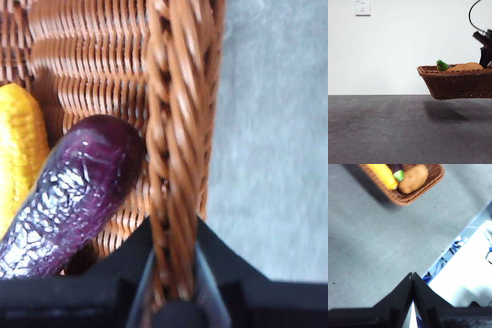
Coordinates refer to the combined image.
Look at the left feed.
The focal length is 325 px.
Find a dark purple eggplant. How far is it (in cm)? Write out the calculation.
Location: (70, 198)
Endpoints: (31, 192), (97, 233)
Apparent size = √((97 - 31)² + (233 - 192)²) = 78 px
Real size ≈ 3.4 cm
Distance from the camera = focal length · real size / apparent size = 325 · 3.4 / 78 = 14.2 cm
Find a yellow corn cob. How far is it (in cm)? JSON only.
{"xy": [8, 155], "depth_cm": 18.3}
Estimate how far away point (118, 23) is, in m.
0.16
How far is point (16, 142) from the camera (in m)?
0.18
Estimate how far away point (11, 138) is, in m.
0.18
